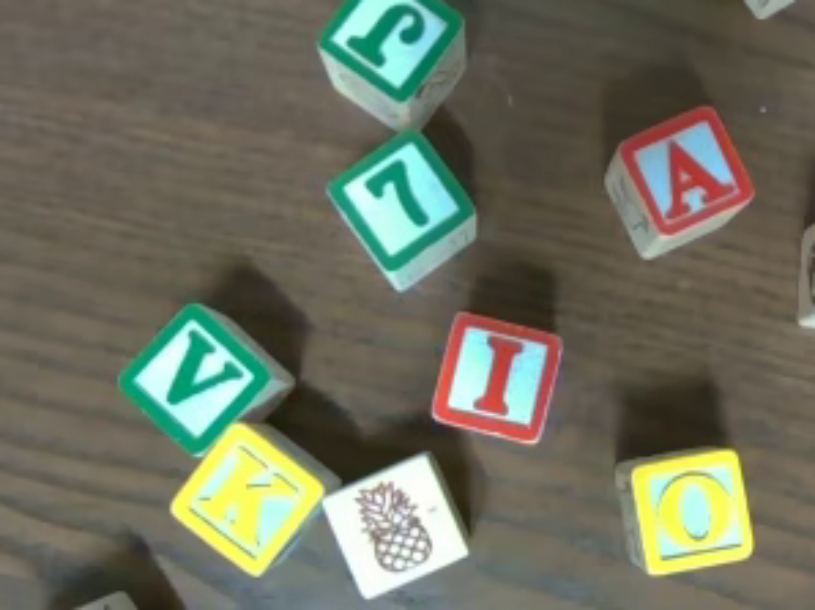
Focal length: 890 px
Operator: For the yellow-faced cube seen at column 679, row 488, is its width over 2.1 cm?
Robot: Yes.
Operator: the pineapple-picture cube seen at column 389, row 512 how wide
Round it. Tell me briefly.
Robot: About 3 cm, judging by the image.
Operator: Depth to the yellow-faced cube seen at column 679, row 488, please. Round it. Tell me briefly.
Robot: The camera is 24 cm from the yellow-faced cube seen at column 679, row 488.
